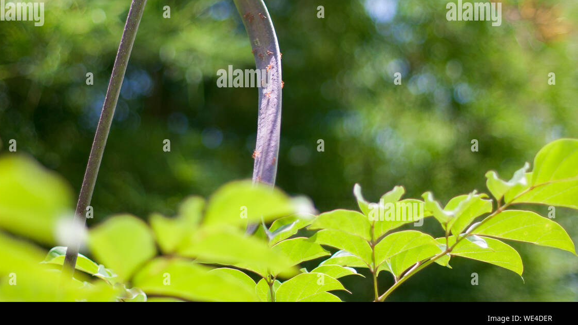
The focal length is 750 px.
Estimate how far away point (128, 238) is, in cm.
62.1
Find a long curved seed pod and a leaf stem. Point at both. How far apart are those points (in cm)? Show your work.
Long curved seed pod: pixel (262, 61), depth ≈ 96.1 cm
Leaf stem: pixel (458, 240), depth ≈ 94.4 cm
Offset across the image ≈ 33.4 cm
Depth offset = 96.1 - 94.4 = 1.7 cm
Total distance = √(offset across the image² + depth offset²) = √(33.4² + 1.7²) = 33.4 cm
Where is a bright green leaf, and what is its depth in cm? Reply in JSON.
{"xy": [306, 287], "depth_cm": 99.7}
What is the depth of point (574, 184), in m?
0.869
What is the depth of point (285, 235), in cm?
97.1
